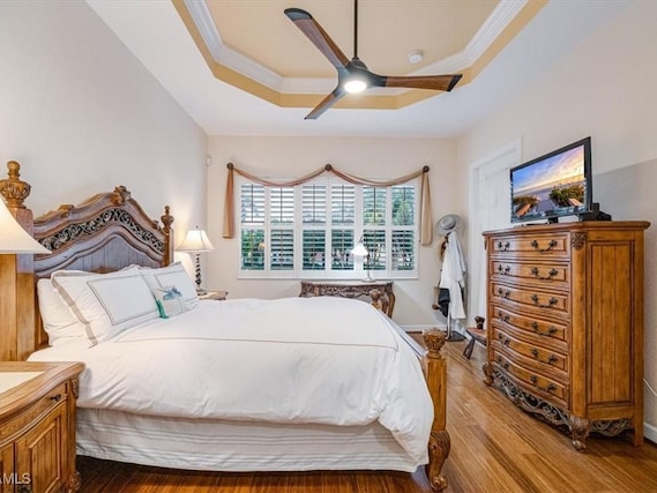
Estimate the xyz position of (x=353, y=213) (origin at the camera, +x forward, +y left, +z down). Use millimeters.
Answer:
(4627, -358, -481)

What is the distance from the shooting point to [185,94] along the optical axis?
3279mm

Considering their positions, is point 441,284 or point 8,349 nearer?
point 8,349

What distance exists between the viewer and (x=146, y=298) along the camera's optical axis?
6.73ft

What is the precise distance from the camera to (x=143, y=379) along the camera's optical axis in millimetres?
1499

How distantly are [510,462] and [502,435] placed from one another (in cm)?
27

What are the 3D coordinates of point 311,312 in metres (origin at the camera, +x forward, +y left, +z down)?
(2.27, 0.13, 0.47)

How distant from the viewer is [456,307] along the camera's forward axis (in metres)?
4.20

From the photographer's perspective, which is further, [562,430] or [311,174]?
[311,174]

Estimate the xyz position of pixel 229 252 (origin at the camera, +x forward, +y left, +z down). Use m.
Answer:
(4.49, 1.40, 0.08)

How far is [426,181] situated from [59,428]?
4.43m

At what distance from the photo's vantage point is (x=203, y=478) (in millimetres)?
1675

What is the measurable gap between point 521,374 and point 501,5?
9.02ft

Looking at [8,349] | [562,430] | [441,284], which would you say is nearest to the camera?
[8,349]

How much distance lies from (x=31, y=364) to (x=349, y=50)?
3.26 m

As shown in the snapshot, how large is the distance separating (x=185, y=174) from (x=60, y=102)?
180 centimetres

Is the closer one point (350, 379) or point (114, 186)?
point (350, 379)

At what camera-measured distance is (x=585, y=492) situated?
5.37ft

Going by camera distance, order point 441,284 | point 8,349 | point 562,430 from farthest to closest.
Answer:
1. point 441,284
2. point 562,430
3. point 8,349

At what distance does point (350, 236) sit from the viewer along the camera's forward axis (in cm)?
464

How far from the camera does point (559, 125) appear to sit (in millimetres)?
2786

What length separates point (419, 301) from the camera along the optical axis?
462 centimetres

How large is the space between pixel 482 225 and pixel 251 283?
3162 millimetres
